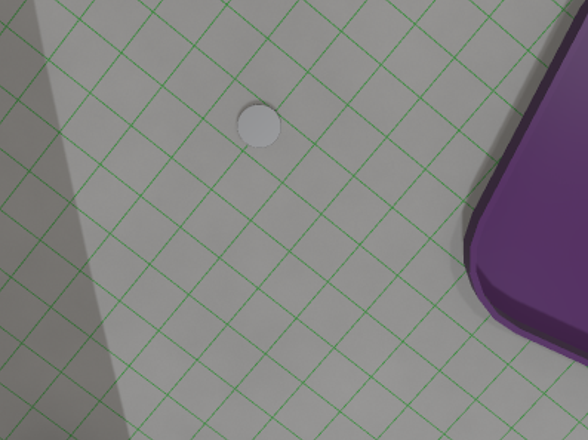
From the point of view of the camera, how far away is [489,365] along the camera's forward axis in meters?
0.403

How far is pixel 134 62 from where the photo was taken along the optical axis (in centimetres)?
37.3

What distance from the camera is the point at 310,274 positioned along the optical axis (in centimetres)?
39.4

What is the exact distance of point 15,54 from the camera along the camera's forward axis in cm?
37.3

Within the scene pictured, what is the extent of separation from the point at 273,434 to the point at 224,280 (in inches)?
2.93

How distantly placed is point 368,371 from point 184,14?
6.78 inches

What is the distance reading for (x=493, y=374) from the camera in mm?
404

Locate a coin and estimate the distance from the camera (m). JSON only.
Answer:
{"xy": [259, 126], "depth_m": 0.377}

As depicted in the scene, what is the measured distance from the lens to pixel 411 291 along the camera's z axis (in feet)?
1.296

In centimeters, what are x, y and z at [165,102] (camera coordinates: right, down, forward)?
(-5.3, -4.8, 37.7)

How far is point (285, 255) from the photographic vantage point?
0.392m

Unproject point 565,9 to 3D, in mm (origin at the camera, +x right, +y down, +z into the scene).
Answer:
(110, -85, 366)

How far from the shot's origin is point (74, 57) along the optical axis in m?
0.373
